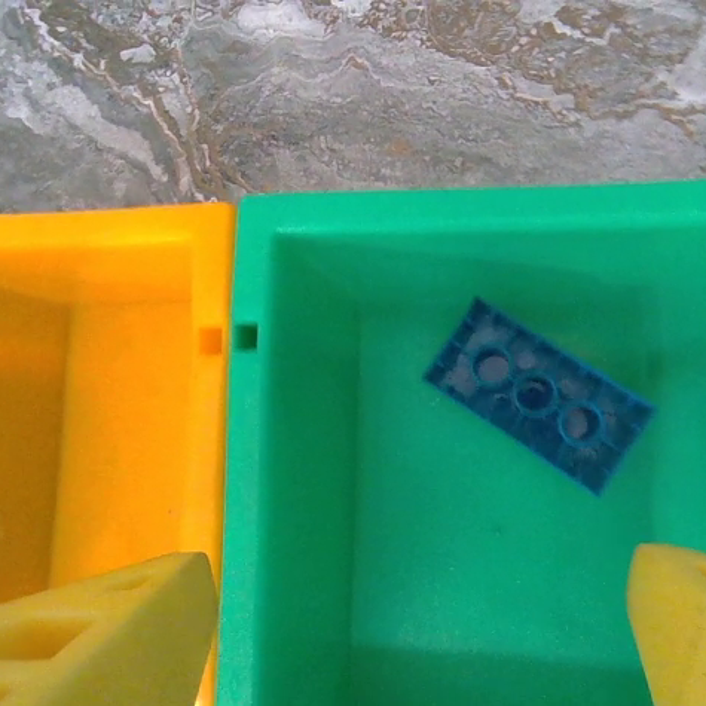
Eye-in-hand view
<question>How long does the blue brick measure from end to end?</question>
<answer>My estimate is 6.1 centimetres.</answer>
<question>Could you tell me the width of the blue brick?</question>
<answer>3.0 centimetres</answer>
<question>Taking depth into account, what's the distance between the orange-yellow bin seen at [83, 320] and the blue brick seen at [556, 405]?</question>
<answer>About 18.5 centimetres.</answer>
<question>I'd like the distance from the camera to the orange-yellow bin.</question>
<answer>The camera is 23.0 centimetres from the orange-yellow bin.</answer>
